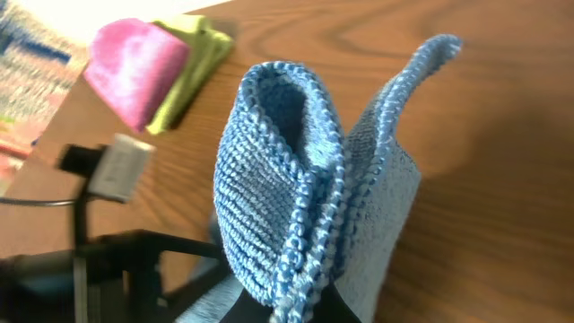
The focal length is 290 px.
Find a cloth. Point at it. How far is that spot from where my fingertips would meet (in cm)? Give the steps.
Where the fingertips would meet: pixel (283, 267), depth ≈ 9.5 cm
Cloth: pixel (134, 68), depth ≈ 36.1 cm
Forward = object depth - fingertip depth = 36.1 - 9.5 = 26.6 cm
Right of the fingertips ≈ -18.6 cm
Down from the fingertips ≈ -14.9 cm
Distance = √(forward² + right² + down²) = √(26.6² + (-18.6)² + (-14.9)²) = 35.7 cm
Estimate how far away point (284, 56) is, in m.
0.34
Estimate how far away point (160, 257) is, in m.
0.19
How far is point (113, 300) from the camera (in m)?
0.16
